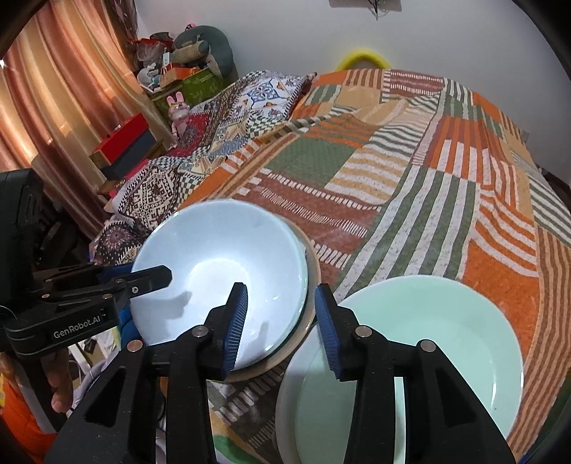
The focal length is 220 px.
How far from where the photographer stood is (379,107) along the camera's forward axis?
1.312 ft

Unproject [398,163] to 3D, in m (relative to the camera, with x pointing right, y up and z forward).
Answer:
(0.162, 0.101, 0.258)

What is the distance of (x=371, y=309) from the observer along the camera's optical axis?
14.5 cm

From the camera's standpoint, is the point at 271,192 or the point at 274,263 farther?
the point at 271,192

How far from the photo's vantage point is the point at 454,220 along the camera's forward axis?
0.563 feet

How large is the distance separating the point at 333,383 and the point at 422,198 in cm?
20.4

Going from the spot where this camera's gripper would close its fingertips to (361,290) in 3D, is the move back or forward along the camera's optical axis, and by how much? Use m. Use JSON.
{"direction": "forward", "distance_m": 0.027}

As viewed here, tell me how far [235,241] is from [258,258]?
0.026 metres

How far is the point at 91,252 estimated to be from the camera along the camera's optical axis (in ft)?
1.707

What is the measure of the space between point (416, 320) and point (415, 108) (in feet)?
1.642

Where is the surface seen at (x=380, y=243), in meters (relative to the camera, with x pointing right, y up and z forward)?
(0.095, -0.006, 0.193)

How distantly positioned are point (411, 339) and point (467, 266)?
0.294 ft

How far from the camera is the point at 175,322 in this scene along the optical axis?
0.162m

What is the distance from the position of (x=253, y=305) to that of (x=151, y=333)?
0.088 metres

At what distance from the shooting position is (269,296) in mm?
162

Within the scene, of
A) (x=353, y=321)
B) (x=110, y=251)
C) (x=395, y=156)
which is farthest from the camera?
(x=110, y=251)

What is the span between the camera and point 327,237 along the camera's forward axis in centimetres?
22.0

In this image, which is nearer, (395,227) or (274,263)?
(274,263)

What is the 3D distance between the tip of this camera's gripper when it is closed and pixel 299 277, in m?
0.025

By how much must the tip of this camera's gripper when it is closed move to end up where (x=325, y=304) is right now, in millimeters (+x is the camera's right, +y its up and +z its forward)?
(21, 4, -27)

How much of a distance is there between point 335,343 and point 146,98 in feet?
5.747

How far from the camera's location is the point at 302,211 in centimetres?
25.5

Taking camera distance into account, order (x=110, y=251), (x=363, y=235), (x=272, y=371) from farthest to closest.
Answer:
(x=110, y=251), (x=363, y=235), (x=272, y=371)

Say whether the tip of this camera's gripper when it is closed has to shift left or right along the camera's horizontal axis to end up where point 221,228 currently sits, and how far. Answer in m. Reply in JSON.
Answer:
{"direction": "left", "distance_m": 0.052}

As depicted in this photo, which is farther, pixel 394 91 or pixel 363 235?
pixel 394 91

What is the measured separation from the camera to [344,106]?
0.477 metres

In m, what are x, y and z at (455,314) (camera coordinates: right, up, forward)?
(0.138, -0.061, 0.125)
